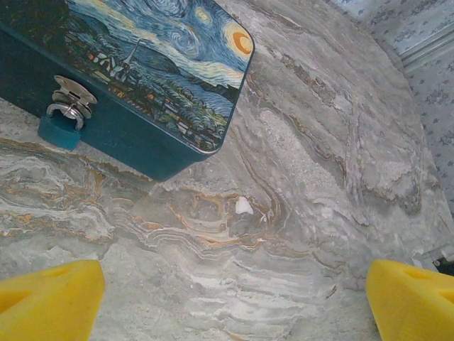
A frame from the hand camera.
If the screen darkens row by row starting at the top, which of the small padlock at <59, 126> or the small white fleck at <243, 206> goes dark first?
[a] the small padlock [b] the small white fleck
a

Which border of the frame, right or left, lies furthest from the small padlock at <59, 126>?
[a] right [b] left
a

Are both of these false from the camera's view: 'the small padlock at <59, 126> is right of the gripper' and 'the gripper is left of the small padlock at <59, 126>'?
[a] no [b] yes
b

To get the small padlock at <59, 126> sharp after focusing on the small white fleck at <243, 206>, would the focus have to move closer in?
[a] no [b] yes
b

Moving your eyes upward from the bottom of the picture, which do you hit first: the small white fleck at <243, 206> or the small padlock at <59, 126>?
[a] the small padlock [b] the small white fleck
b

